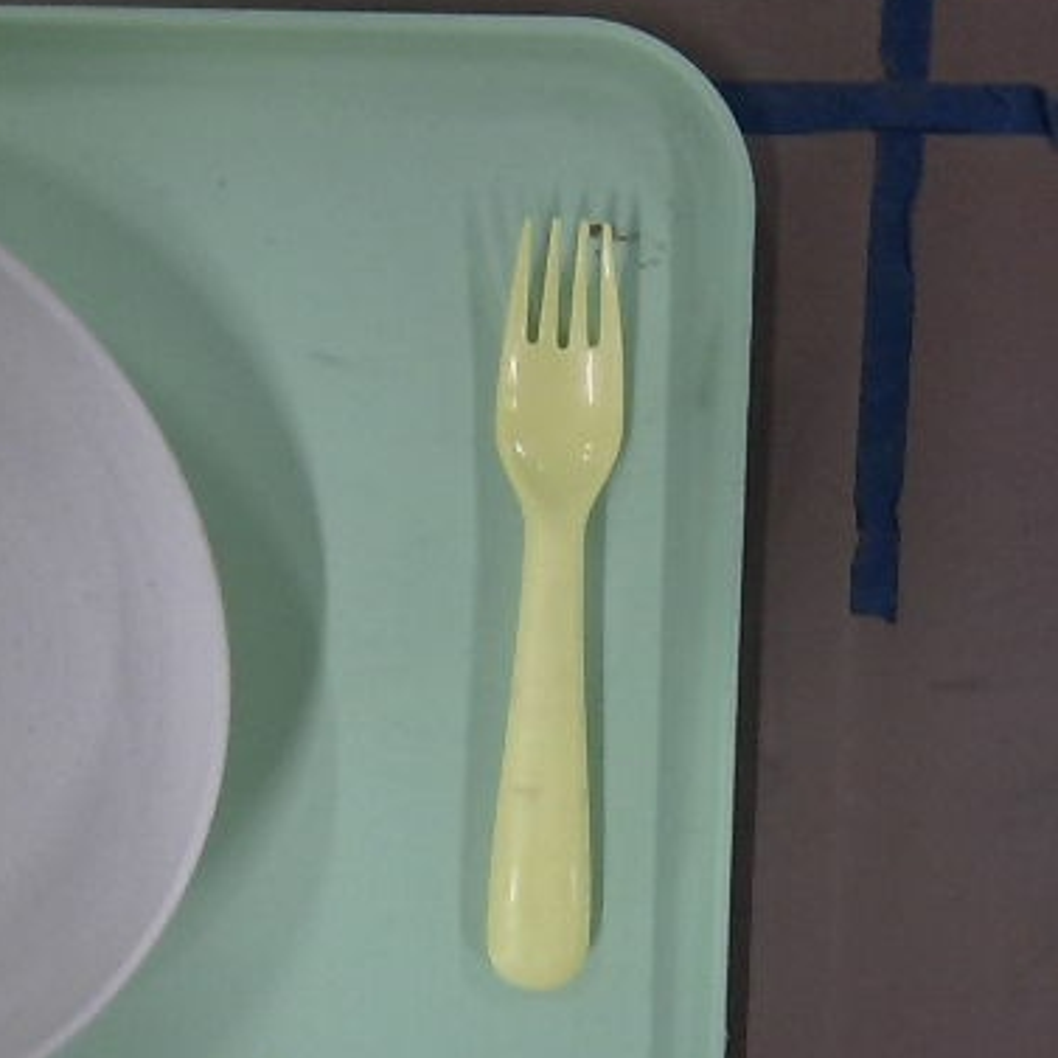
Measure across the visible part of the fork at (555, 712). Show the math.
True size ≈ 15.6 cm
Endpoints: (551, 986), (563, 243)
Size in pixels = √((563 - 551)² + (986 - 243)²) = 743 px
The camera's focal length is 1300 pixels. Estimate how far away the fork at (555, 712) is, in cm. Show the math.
Distance = focal length · true size / size in pixels = 1300 · 15.6 / 743 = 27.3 cm
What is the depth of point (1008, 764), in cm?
28.2
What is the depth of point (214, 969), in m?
0.281
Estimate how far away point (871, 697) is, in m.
0.278
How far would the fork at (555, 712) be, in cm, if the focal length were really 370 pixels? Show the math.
Distance = focal length · true size / size in pixels = 370 · 15.6 / 743 = 7.8 cm
